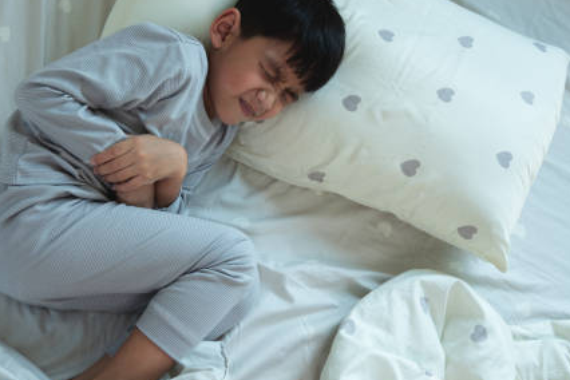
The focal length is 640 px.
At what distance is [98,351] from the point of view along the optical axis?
912mm

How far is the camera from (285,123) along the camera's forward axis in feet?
3.45

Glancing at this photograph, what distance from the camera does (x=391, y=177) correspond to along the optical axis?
1.03 metres

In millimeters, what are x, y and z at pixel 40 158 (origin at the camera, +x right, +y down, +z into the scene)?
(-348, -45, 903)

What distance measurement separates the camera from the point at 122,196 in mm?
950

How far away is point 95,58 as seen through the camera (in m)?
0.90

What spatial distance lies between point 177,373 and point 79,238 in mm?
227

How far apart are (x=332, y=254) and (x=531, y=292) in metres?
0.35

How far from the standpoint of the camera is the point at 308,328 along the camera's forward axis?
0.96 meters

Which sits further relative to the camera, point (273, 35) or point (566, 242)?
point (566, 242)

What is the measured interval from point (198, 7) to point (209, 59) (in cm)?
9

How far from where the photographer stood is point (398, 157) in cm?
103

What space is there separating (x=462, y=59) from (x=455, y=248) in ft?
1.06

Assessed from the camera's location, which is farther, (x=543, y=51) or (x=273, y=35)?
(x=543, y=51)

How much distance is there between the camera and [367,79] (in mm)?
1051

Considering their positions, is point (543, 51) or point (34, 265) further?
point (543, 51)

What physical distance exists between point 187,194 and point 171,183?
0.09 m

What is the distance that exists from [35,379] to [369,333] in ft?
1.52

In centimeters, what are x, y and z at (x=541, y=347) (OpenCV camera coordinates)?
(40, 25, 103)

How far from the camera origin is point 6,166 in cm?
90

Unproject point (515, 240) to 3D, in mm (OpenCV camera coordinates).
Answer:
(408, 89, 1158)
